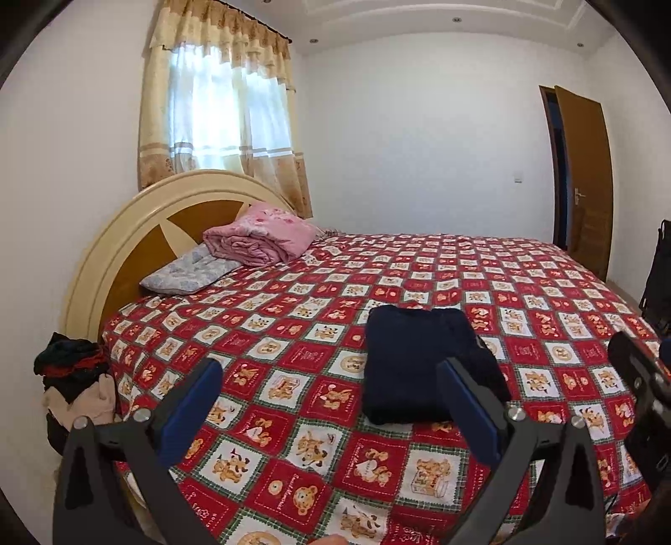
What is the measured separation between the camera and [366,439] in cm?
30.2

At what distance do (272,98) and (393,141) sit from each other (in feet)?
3.942

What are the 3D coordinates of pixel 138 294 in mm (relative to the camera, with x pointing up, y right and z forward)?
(-39, -860, 931)

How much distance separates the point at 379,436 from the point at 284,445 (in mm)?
136

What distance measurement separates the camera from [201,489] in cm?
21.7

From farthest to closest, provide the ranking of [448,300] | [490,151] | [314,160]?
[314,160]
[490,151]
[448,300]

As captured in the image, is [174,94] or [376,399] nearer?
[376,399]

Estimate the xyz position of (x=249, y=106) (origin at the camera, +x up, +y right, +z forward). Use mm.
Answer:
(1322, -578, 1481)

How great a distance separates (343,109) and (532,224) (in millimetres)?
2260

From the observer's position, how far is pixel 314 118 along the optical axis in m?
2.314

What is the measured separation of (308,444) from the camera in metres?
0.310

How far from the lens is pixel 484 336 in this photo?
467 millimetres

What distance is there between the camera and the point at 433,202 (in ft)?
7.250

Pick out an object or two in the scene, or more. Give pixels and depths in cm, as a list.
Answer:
- dark navy garment (420, 365): 37.5 cm
- headboard (126, 235): 84.3 cm
- pink blanket (260, 239): 119.6 cm
- red bear-patterned bedspread (273, 319): 67.8 cm
- pillow (185, 273): 103.3 cm

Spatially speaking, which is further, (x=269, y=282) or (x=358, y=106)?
(x=358, y=106)

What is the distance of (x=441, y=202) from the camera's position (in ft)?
7.176

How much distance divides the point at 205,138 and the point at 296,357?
144.0 centimetres

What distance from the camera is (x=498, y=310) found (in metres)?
0.559
